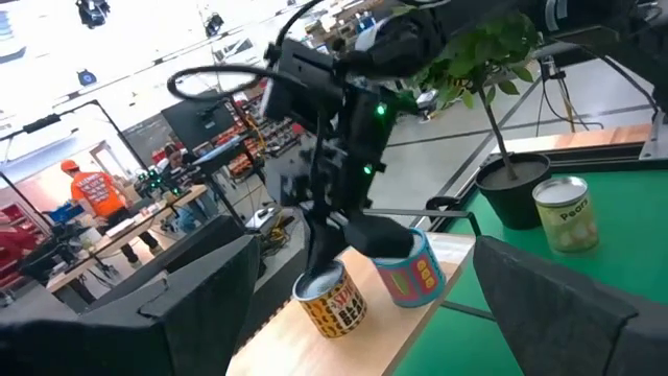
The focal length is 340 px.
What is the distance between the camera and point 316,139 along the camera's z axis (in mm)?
314

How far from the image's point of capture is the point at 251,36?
4.77m

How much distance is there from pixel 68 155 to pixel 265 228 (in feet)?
7.78

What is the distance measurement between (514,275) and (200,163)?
3.30 metres

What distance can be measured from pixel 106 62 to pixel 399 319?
468.5 cm

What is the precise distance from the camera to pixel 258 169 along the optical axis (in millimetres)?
3686

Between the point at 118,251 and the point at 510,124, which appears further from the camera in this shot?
the point at 510,124

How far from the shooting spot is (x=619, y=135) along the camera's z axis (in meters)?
0.69

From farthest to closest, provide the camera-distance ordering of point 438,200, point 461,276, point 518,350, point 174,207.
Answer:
point 174,207
point 438,200
point 461,276
point 518,350

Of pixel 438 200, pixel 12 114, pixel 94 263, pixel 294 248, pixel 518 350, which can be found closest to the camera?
pixel 518 350

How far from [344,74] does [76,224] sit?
302.8cm

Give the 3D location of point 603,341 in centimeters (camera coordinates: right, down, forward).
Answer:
(4.9, 2.7, 6.1)

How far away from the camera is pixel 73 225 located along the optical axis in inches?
99.30

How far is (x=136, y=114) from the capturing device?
4015 mm

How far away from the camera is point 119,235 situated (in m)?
2.43

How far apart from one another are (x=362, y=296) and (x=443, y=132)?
3.53 m

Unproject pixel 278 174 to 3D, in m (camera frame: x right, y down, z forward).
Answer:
(-0.054, -0.015, 0.307)

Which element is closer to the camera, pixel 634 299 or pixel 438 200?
pixel 634 299

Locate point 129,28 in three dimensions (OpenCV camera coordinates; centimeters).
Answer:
(-241.4, -189.4, 389.7)

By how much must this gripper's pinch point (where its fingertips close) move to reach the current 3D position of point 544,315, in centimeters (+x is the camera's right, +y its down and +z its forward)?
(3.7, 0.9, -3.4)

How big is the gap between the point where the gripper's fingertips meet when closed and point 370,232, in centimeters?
18.8

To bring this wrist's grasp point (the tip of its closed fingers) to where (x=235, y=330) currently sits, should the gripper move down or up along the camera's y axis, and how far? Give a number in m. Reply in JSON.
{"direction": "down", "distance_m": 0.018}

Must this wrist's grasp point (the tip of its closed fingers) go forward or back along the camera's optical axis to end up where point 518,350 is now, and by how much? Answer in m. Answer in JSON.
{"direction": "back", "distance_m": 0.024}

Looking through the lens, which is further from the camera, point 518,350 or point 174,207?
point 174,207

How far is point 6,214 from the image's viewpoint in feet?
10.05

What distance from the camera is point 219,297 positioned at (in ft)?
0.26

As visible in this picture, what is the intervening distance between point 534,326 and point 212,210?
311.8 cm
